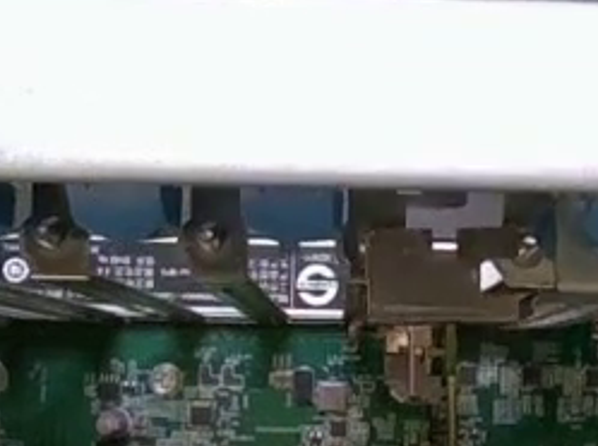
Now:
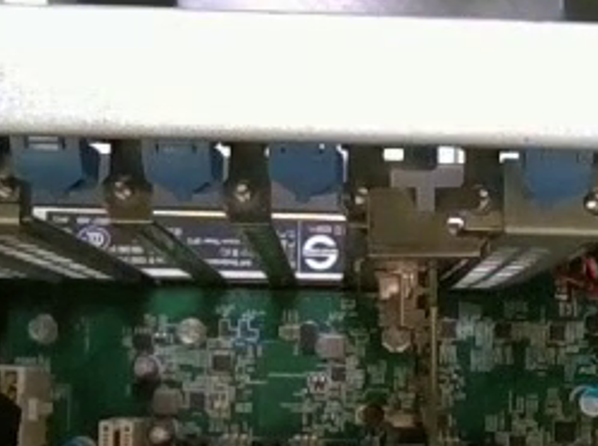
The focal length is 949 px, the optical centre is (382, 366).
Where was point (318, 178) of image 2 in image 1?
[308, 222]
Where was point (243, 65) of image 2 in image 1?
[190, 72]
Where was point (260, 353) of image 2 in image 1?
[247, 404]
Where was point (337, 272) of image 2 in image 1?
[337, 309]
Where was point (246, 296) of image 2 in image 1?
[229, 337]
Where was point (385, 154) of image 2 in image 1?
[401, 191]
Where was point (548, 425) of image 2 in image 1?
out of view
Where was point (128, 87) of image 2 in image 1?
[15, 105]
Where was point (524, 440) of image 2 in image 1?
out of view
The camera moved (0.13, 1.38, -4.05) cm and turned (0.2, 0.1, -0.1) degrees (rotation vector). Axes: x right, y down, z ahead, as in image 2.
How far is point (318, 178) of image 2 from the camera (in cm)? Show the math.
Match in image 1: (308, 222)
Lens distortion: small
With the camera's turn undone = (308, 222) rotated by (-0.2, -0.1, 0.1) degrees = (307, 225)
Parallax in y = 225 - 178 = 47 px
Pixels from centre = 225 - 366 = -141 px
Depth = (focal length * move down - pixels from centre * move ahead) / parallax = (949 * 1.38 - (-141) * (-4.05)) / 47 = (1309.62 - 571.05) / 47 = 738.57 / 47 = 15.7 cm
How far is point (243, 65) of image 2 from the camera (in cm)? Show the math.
Match in image 1: (190, 72)
Lens distortion: small
With the camera's turn undone = (190, 72) rotated by (-0.2, -0.1, 0.1) degrees = (189, 75)
Parallax in x = 189 - 243 = -54 px
Pixels from centre = 189 - 382 = -193 px
Depth = (focal length * move right - pixels from centre * move ahead) / parallax = (949 * 0.13 - (-193) * (-4.05)) / (-54) = (123.37 - 781.65) / (-54) = -658.28 / (-54) = 12.2 cm
